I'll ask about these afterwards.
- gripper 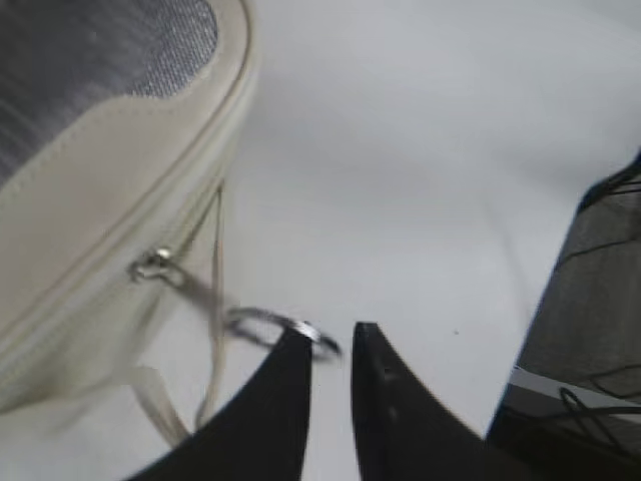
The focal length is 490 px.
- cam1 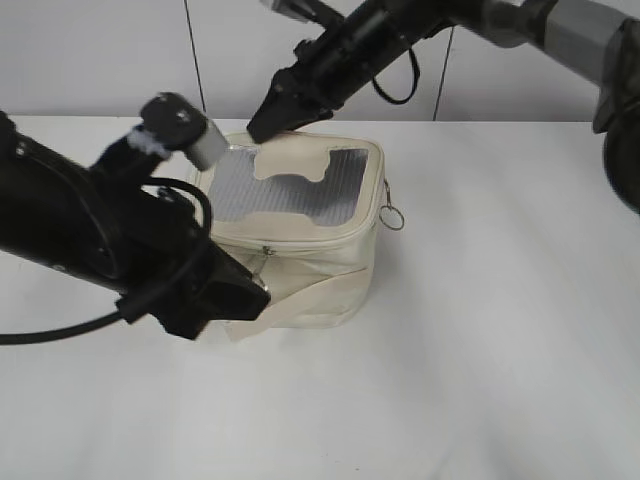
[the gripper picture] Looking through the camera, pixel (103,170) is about 14 cm away.
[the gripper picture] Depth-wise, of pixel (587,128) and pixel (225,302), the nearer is pixel (225,302).
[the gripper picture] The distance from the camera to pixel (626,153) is 34 cm.
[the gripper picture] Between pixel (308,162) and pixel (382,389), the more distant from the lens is pixel (308,162).
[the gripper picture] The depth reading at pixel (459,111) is 32 cm.
